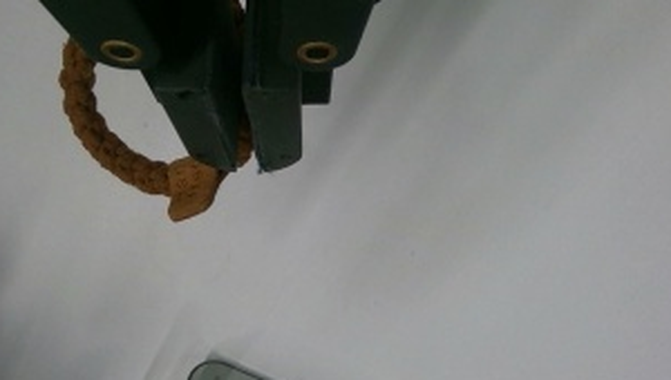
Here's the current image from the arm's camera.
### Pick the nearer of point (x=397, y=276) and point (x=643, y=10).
Point (x=643, y=10).

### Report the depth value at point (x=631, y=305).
About 233 millimetres.

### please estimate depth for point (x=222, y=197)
About 213 millimetres.

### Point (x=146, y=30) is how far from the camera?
About 65 millimetres.

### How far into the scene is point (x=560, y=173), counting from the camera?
About 205 millimetres.

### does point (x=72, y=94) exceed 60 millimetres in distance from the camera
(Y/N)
Y.

